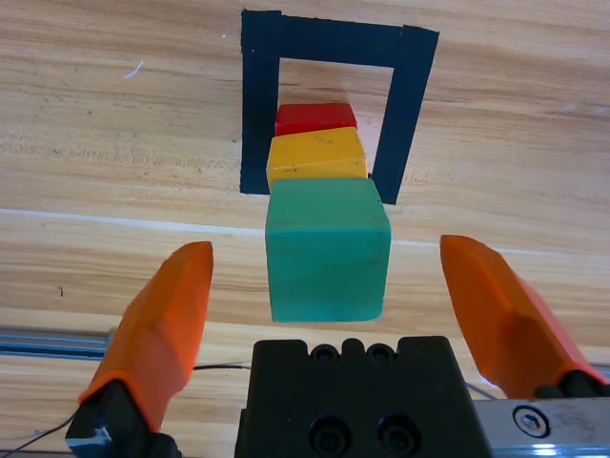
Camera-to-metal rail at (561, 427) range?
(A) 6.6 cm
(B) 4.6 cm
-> A
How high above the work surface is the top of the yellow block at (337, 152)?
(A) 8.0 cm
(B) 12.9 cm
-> A
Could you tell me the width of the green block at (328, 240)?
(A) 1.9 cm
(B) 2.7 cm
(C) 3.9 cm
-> C
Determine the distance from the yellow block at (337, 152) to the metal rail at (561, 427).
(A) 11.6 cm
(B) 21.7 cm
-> A
